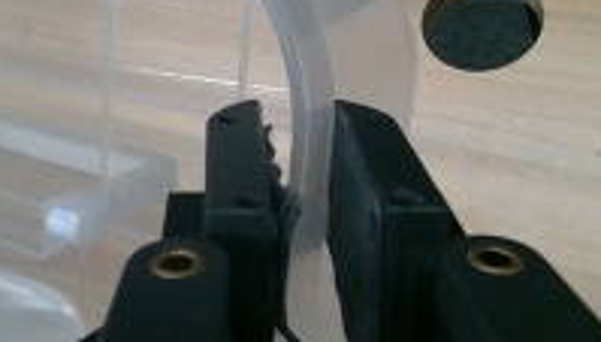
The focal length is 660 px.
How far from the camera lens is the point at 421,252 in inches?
3.07

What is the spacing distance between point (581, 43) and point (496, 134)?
0.050 meters

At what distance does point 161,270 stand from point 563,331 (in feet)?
0.130

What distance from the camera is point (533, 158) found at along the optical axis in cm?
26.2

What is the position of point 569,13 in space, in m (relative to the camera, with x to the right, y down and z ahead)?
(0.110, -0.065, 0.275)

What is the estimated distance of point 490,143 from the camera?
0.880 feet

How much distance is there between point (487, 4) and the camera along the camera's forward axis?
0.293 m

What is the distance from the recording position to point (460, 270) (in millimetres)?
71

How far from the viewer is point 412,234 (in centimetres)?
7.7

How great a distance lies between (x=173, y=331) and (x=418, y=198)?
33 millimetres

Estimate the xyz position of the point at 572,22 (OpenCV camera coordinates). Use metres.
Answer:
(0.110, -0.061, 0.274)

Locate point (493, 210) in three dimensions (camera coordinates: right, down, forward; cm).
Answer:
(7.3, 1.4, 26.0)

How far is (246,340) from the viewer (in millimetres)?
81

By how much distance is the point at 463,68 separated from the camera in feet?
0.932

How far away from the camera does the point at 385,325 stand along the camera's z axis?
0.262 feet
